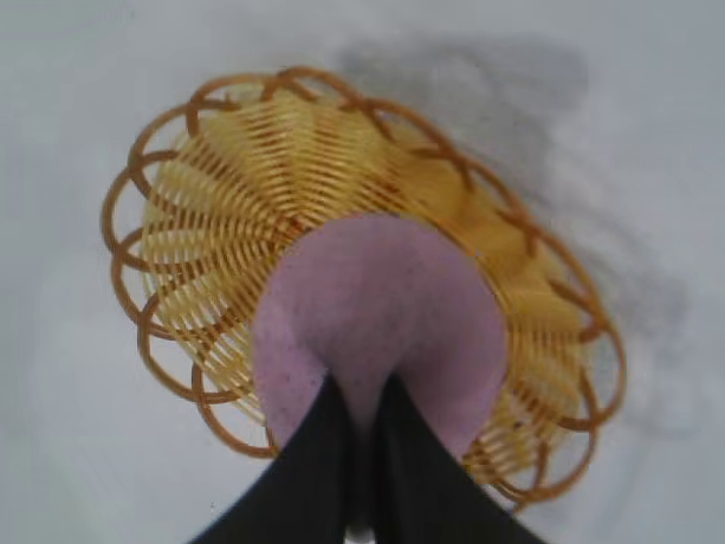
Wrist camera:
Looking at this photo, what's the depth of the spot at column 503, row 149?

about 216 mm

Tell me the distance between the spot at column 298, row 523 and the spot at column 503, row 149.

about 171 mm

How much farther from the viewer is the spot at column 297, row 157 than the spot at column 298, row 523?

about 149 mm

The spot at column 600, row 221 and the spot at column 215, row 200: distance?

about 141 mm

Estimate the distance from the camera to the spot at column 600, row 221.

about 215 mm

